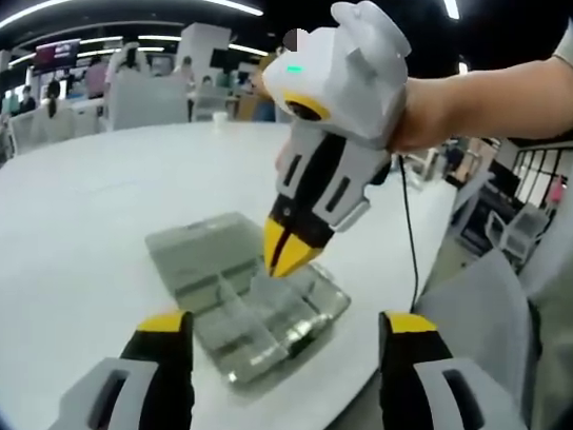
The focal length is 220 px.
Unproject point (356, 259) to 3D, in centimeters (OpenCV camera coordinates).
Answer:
(12.6, 8.0, 38.2)

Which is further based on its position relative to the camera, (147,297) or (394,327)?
(147,297)

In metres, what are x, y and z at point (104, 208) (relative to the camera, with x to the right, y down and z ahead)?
(-0.356, -0.015, 0.332)

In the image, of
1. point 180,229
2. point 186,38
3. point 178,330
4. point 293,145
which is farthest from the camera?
point 186,38

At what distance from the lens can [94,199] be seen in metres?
0.343

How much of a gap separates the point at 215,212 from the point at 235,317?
236 millimetres

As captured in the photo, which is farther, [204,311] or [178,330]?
[204,311]

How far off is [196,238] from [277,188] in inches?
7.69

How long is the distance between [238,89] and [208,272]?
174.63 inches

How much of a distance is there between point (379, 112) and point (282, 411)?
0.256 metres

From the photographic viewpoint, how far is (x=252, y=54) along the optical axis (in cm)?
395.0

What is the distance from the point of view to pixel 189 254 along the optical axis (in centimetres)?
28.5

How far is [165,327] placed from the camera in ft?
0.266

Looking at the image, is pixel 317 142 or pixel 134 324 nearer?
pixel 317 142

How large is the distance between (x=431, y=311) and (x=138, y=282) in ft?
1.398

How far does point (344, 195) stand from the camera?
14.8 centimetres

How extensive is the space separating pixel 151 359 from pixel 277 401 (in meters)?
0.171

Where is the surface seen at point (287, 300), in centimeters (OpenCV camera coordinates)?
(0.1, 9.6, 23.8)

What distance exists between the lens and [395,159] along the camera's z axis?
45.85 inches

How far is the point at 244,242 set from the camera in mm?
335

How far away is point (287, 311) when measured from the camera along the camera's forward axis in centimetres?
23.8

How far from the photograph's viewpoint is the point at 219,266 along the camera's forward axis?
28.4 cm

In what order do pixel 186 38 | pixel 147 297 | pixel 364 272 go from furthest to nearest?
pixel 186 38 > pixel 364 272 > pixel 147 297
